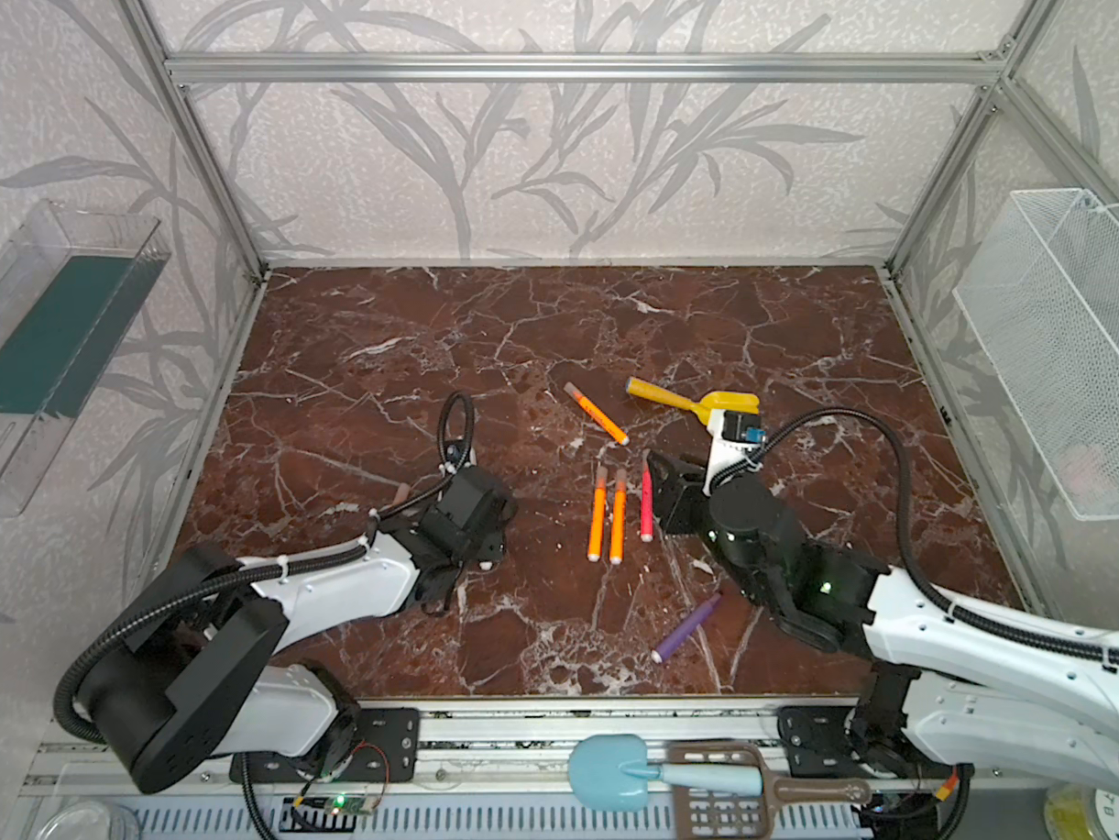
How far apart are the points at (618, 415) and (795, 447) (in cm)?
26.5
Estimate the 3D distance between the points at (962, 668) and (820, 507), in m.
0.42
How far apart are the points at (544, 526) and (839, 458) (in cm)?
44.7
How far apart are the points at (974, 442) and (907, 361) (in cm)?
15.5
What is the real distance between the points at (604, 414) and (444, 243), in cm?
45.7
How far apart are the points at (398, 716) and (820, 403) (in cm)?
74.0
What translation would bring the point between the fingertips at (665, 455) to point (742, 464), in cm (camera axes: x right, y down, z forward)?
5.5, -1.6, -12.8
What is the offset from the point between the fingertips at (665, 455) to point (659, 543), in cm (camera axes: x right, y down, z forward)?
0.9, 13.8, 10.3
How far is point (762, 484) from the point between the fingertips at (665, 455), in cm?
20.3
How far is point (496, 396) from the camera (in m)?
1.06
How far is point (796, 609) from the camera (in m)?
0.59
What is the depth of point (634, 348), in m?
1.12
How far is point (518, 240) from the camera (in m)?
1.25
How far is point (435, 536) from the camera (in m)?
0.70
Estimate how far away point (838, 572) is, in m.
0.59
